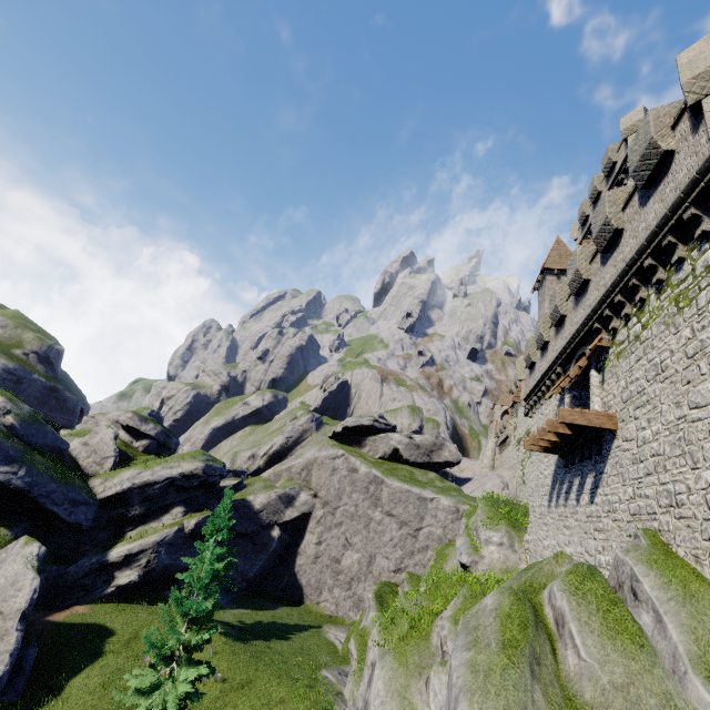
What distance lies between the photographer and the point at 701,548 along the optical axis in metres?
7.81

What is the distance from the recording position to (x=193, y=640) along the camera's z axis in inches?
685

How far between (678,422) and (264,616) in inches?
1558

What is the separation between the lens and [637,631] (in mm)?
6188

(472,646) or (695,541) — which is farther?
(695,541)

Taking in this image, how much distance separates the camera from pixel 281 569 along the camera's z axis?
43.7 meters

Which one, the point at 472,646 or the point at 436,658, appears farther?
the point at 436,658

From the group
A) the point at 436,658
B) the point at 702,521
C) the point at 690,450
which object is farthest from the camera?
the point at 436,658

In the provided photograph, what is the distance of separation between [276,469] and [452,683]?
158ft

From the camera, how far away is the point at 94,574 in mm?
30547

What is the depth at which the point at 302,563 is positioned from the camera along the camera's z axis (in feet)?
143

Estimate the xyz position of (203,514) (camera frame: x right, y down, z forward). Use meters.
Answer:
(-14.85, 15.61, 34.81)

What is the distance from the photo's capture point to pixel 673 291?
9984mm

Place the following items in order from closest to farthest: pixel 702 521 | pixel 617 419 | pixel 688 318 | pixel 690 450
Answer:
1. pixel 702 521
2. pixel 690 450
3. pixel 688 318
4. pixel 617 419

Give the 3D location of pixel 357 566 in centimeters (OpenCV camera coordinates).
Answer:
(31, 2372, 3984)

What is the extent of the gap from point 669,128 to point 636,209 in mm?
2354

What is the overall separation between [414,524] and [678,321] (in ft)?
113

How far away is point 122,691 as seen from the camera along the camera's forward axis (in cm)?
2261

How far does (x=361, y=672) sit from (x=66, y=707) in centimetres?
1830

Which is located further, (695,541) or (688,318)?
(688,318)

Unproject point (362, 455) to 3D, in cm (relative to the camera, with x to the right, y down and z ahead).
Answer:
(98, 1366, 4831)

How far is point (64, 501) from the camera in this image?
2986cm

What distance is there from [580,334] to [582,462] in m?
5.50
